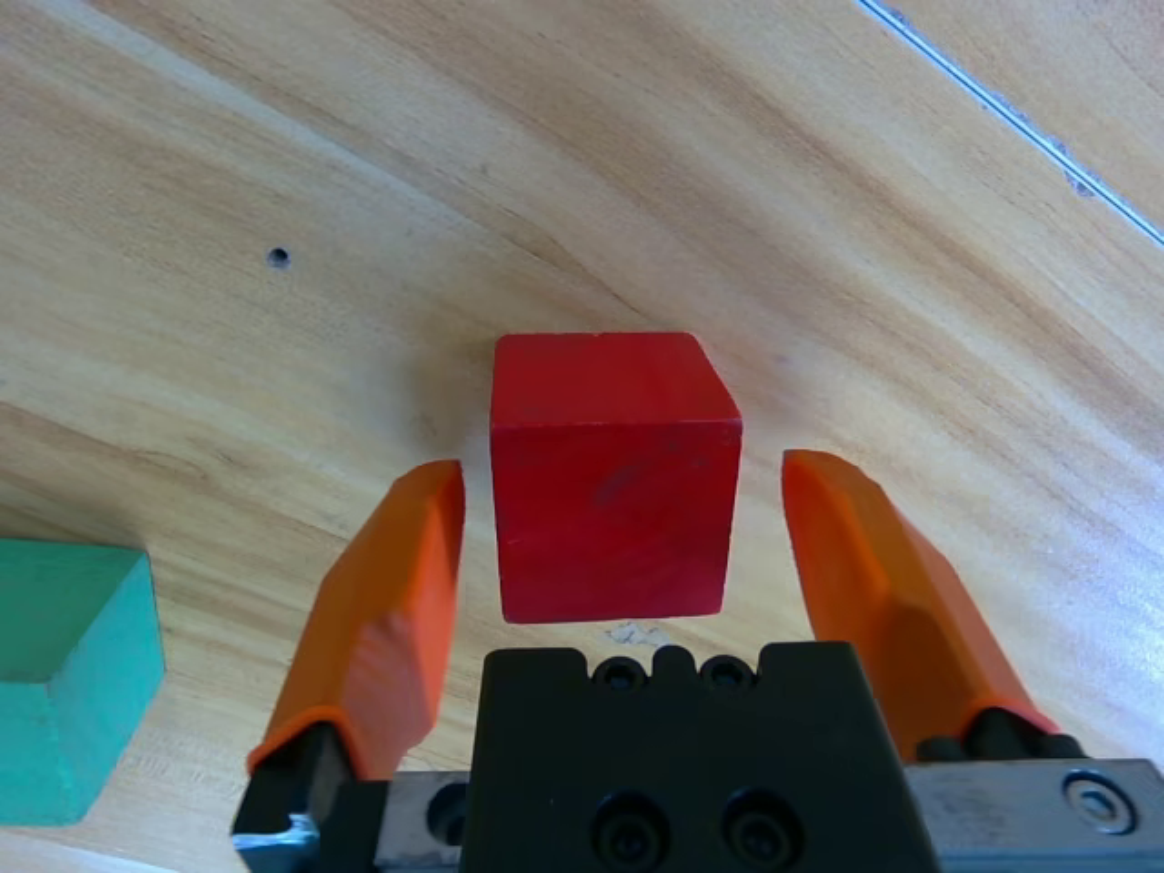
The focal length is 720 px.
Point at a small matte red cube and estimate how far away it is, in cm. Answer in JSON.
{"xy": [615, 431], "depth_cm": 11.0}
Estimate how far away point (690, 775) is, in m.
0.066
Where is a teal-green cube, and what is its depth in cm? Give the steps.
Pixel: (79, 613)
Edges: (81, 544), (81, 817)
Size in the image = 817 − 544 = 273 px
True size ≈ 5.6 cm
Distance = focal length × true size ÷ size in the image = 720 × 5.6 ÷ 273 = 14.8 cm
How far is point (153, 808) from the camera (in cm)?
20.4
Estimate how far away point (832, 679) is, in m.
0.075
